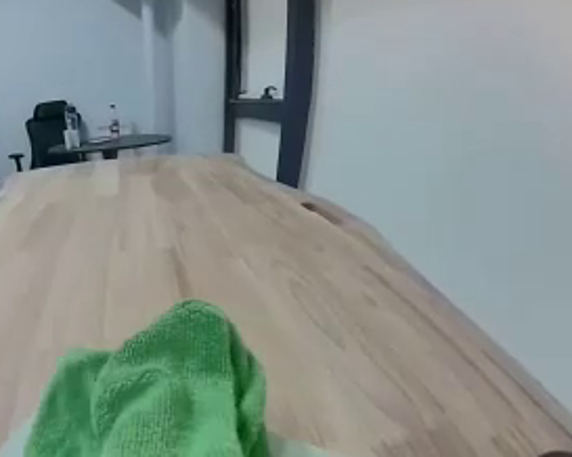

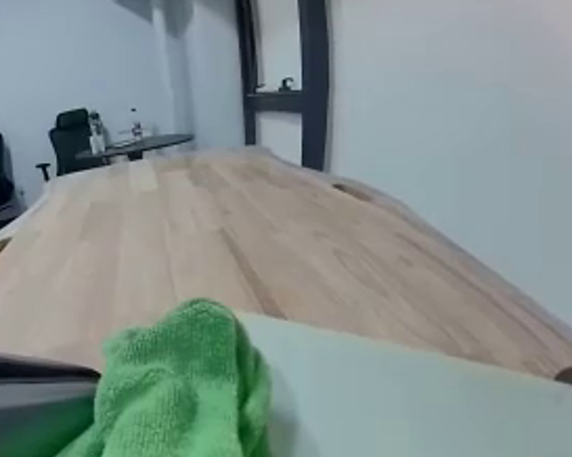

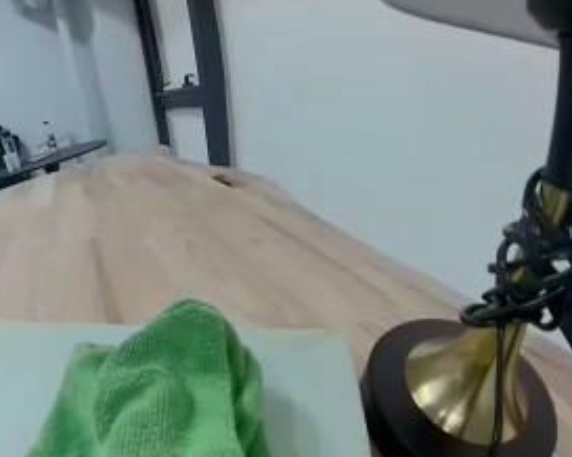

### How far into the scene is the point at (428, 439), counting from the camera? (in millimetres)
148 millimetres

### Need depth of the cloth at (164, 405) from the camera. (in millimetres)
76 millimetres

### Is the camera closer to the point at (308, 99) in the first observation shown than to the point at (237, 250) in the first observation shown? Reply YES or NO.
NO

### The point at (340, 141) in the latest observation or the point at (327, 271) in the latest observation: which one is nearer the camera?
the point at (327, 271) in the latest observation

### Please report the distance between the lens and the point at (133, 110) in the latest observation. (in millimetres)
2026 millimetres

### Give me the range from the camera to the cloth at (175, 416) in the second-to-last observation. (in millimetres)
76 millimetres

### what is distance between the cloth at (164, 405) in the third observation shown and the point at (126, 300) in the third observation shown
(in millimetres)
231 millimetres

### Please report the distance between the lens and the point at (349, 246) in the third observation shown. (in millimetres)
389 millimetres

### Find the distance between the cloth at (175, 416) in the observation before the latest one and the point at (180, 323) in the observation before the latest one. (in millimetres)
34 millimetres

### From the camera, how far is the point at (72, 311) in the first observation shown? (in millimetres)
240 millimetres

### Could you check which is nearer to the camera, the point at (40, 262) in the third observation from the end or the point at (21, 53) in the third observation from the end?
the point at (40, 262) in the third observation from the end

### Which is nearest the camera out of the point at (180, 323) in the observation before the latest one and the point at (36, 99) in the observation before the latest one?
the point at (180, 323) in the observation before the latest one

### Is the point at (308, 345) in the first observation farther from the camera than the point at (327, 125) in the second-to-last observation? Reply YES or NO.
NO

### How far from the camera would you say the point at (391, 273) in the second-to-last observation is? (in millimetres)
362 millimetres

